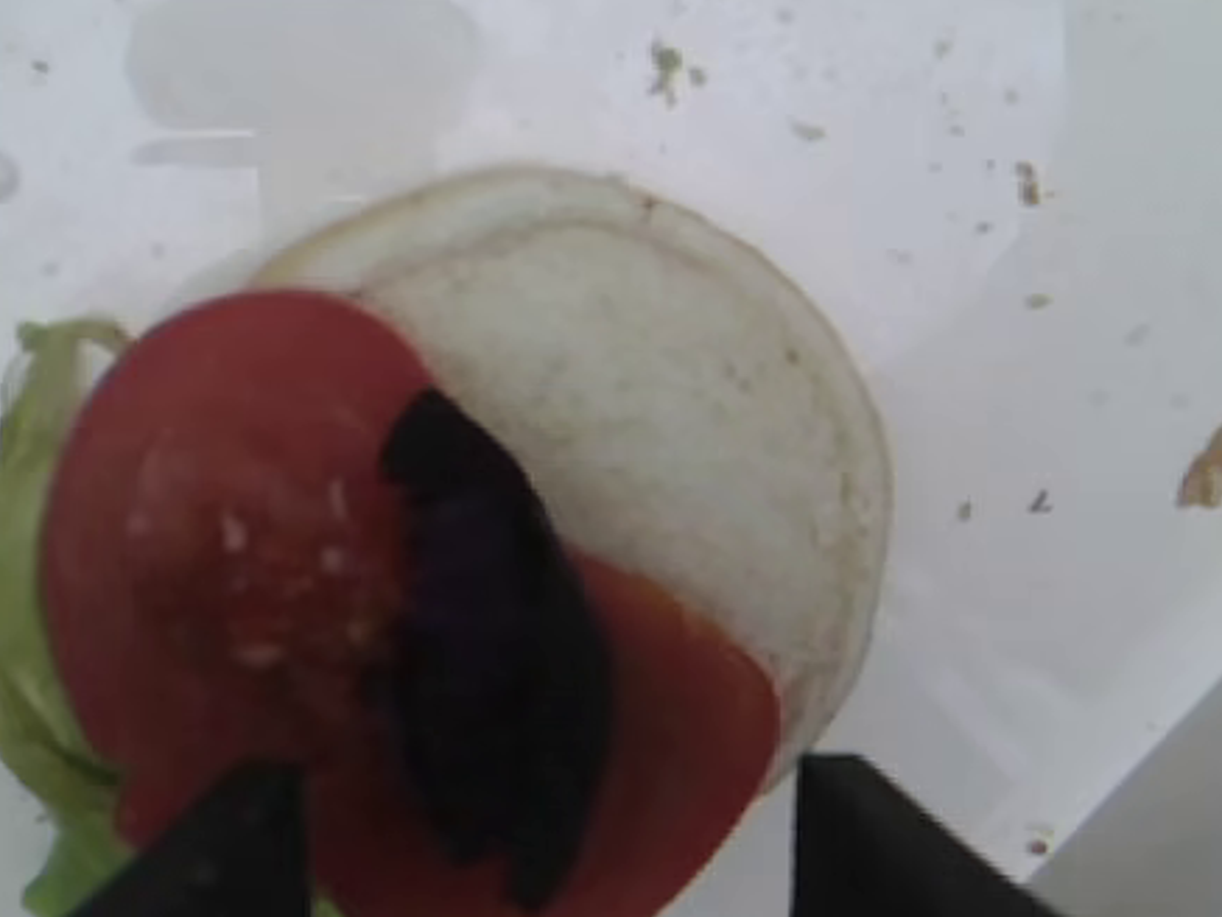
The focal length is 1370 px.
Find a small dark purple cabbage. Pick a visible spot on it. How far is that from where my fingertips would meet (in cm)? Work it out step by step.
Where the fingertips would meet: pixel (554, 858), depth ≈ 12.1 cm
Small dark purple cabbage: pixel (499, 658), depth ≈ 13.8 cm
Ahead = object depth - fingertip depth = 13.8 - 12.1 = 1.7 cm
Right of the fingertips ≈ -0.5 cm
Down from the fingertips ≈ -1.6 cm
Straight-line distance = √(ahead² + right² + down²) = √(1.7² + (-0.5)² + (-1.6)²) = 2.4 cm
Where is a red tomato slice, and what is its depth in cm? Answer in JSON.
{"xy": [222, 577], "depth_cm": 14.3}
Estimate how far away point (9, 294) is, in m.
0.160
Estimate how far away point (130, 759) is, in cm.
14.1
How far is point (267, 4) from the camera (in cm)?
15.4
